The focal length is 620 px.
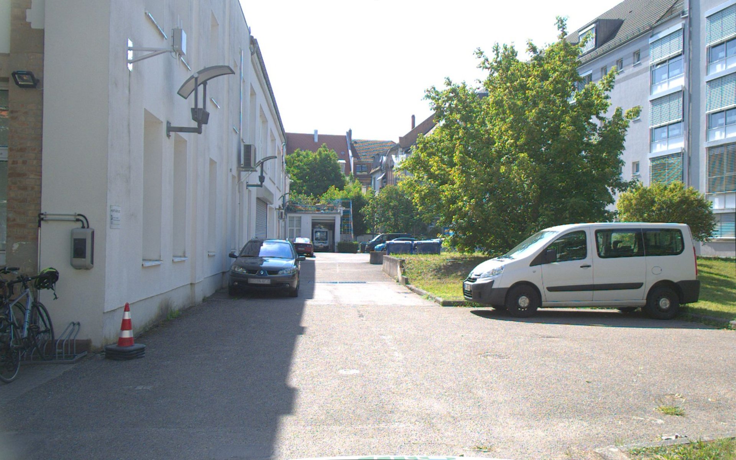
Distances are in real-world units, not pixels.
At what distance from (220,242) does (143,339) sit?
8.37 m

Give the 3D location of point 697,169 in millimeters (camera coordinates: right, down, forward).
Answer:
(16185, -2723, 31019)

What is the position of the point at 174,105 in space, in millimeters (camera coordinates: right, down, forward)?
(-3616, -2085, 11223)

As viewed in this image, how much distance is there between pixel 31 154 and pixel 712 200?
30.5 metres

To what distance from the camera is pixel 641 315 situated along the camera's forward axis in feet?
43.6

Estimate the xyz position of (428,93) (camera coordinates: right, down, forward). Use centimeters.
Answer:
(205, -475, 2322)

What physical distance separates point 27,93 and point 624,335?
9240mm

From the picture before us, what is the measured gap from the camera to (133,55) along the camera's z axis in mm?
8674

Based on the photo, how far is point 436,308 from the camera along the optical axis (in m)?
13.7

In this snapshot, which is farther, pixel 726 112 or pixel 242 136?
pixel 726 112

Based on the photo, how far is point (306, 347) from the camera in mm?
8305

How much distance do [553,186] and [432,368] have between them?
1566 cm

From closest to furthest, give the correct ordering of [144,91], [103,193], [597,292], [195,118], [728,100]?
[103,193], [144,91], [195,118], [597,292], [728,100]

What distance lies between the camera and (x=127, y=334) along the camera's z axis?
296 inches

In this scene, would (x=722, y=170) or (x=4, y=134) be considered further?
(x=722, y=170)

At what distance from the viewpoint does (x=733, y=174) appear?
28611 millimetres

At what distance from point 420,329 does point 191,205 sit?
18.5 ft

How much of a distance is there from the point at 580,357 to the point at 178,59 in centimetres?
656

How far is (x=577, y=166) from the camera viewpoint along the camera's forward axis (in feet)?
73.6

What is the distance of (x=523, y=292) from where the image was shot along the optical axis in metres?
12.7

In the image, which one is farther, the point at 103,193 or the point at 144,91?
the point at 144,91

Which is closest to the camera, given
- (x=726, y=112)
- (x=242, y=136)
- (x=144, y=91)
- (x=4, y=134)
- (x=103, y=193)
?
(x=103, y=193)

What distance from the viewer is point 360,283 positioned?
2203 cm
